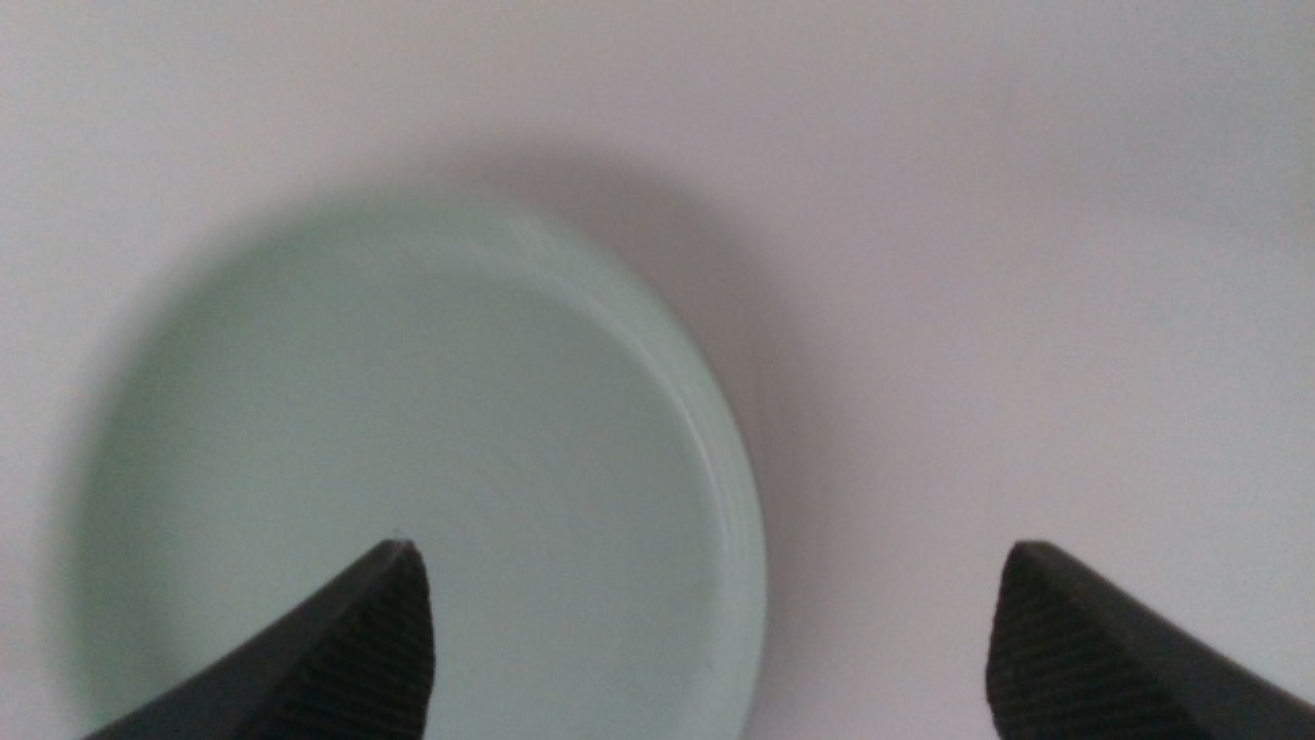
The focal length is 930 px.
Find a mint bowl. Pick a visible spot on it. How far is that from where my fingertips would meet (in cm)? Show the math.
Where the fingertips would meet: pixel (709, 616), depth: about 11.9 cm
Mint bowl: pixel (414, 473), depth: about 25.5 cm
Forward = object depth - fingertip depth = 25.5 - 11.9 = 13.6 cm
Right of the fingertips: about -7.3 cm
Down from the fingertips: about -0.3 cm
Distance = sqrt(forward^2 + right^2 + down^2) = sqrt(13.6^2 + (-7.3)^2 + (-0.3)^2) = 15.4 cm
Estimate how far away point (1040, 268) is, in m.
0.24
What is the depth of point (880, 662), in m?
0.24
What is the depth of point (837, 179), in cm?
24.5
